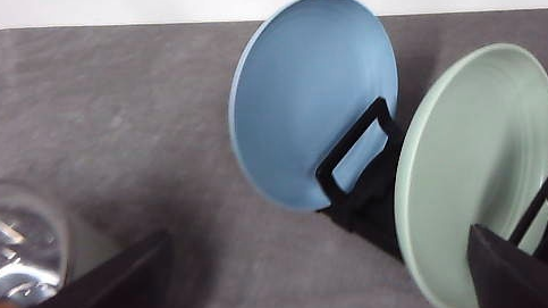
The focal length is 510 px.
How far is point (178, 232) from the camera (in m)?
0.56
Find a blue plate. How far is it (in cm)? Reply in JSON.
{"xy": [317, 63], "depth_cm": 49.1}
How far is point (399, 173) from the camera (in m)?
0.34
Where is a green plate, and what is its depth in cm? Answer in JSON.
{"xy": [481, 150], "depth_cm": 41.4}
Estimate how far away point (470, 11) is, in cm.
66.7
